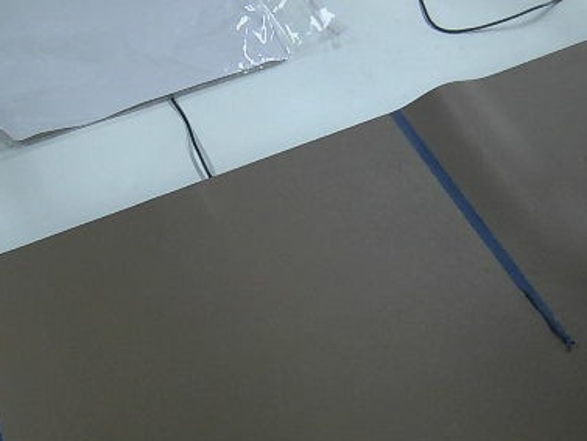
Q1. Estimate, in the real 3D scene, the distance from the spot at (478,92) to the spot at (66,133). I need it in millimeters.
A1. Around 423 mm, point to point.

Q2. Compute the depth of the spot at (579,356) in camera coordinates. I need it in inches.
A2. Roughly 21.1 in from the viewpoint.

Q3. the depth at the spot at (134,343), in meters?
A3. Somewhere near 0.526 m.

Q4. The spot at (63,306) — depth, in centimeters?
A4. Somewhere near 54.1 cm.

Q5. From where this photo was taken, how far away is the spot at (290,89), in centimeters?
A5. It's 82.5 cm away.

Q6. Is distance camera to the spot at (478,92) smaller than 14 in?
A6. No.

